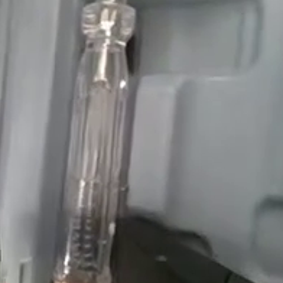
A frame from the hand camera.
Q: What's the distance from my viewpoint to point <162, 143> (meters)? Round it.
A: Looks like 0.11 meters.
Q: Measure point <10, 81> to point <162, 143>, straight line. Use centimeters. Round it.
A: Close to 4 centimeters.
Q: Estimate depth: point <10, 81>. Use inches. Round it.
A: Roughly 4 inches.
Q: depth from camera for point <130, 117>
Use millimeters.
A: I'd say 108 millimeters.
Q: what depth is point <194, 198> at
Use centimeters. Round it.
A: I'd estimate 10 centimeters.
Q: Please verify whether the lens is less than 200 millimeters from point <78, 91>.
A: Yep.
